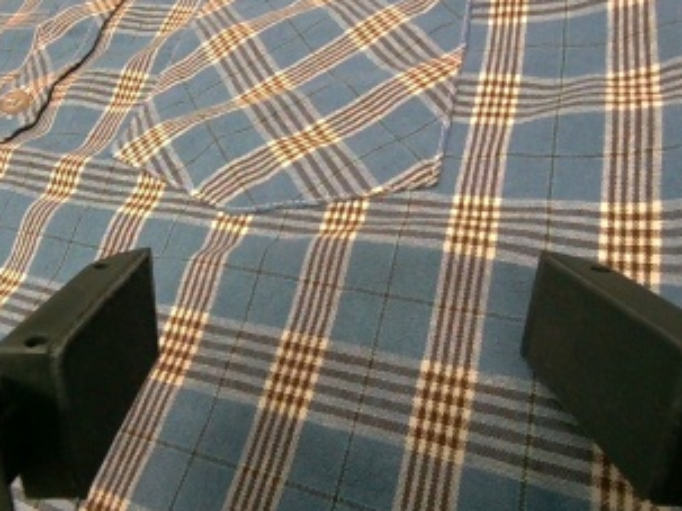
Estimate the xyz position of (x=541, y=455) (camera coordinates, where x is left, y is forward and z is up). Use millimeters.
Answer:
(-38, 99, -39)

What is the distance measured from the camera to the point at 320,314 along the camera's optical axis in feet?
0.39

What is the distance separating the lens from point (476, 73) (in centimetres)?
15.4

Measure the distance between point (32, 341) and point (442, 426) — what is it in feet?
0.26

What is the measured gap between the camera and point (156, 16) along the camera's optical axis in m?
0.20

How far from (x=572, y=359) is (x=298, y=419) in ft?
0.19

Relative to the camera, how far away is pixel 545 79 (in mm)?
146

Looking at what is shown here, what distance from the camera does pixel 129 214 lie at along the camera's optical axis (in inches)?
5.75

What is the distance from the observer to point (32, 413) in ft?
0.20

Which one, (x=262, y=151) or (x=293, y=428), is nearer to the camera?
(x=293, y=428)

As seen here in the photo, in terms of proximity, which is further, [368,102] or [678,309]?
[368,102]

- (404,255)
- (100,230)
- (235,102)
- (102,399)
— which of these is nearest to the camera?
(102,399)

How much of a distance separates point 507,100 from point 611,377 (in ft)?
0.31

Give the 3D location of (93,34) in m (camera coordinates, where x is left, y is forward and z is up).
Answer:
(0.109, 0.205, 0.098)

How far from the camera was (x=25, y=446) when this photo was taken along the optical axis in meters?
0.06

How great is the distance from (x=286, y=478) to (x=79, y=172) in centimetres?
12.3

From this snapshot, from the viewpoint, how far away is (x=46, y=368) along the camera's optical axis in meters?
0.06

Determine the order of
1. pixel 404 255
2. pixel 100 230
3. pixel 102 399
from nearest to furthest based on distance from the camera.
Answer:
pixel 102 399
pixel 404 255
pixel 100 230

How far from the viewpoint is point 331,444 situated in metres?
0.10

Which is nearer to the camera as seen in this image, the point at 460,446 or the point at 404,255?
the point at 460,446

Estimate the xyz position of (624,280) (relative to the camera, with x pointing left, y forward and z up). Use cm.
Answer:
(-4.4, 8.1, -0.4)

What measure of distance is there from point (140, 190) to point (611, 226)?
131mm

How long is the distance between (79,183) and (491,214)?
130mm
